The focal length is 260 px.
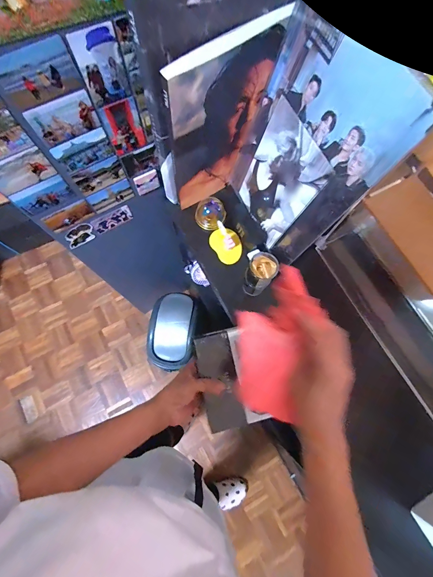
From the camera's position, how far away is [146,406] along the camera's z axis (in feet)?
1.30

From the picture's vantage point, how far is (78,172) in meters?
0.46

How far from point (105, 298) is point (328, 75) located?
4.156ft

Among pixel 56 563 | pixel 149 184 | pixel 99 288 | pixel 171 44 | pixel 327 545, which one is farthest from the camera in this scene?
pixel 99 288

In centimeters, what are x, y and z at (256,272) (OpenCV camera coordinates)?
(7.0, -2.7, 45.6)

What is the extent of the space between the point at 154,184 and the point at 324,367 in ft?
1.61

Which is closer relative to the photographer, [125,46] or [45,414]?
[125,46]

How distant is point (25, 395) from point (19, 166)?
1.22 metres

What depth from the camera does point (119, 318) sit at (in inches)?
51.61

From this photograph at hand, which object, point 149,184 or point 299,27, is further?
point 149,184

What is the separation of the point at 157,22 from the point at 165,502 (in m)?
0.53

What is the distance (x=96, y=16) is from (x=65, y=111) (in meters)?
0.12

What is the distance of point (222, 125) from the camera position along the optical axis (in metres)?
0.44

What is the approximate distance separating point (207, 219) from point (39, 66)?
0.36 metres

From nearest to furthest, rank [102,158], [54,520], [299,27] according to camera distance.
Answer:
[54,520]
[299,27]
[102,158]

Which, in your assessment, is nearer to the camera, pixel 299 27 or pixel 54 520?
pixel 54 520

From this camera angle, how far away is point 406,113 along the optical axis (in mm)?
275

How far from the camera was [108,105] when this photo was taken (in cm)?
39.0

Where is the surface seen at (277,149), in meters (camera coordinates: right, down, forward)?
(0.101, -0.230, 0.440)

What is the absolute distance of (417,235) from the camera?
0.47 meters

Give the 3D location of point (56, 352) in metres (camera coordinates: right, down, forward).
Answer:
(-0.780, 0.315, 1.275)

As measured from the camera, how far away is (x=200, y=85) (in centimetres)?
35.1

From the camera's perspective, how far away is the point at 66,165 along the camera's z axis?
0.43 m
